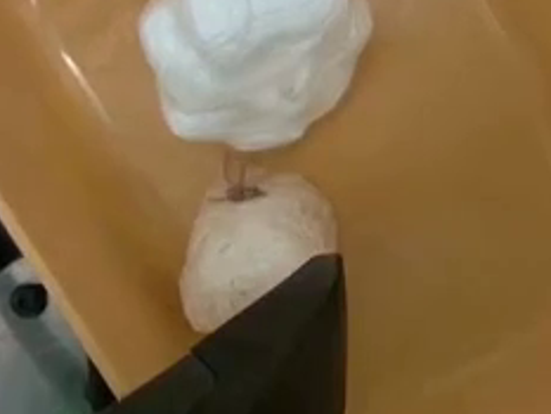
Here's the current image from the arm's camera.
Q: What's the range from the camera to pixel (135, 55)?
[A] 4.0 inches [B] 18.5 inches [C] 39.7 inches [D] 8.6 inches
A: D
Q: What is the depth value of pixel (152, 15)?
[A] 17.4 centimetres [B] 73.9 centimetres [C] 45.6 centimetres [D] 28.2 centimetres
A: A
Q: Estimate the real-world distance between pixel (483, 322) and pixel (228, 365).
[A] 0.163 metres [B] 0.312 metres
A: A
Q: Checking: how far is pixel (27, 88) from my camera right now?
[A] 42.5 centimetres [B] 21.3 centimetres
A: B
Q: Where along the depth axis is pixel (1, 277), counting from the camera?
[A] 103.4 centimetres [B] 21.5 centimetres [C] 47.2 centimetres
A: B
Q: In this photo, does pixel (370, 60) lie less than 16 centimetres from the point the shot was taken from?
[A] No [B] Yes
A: A
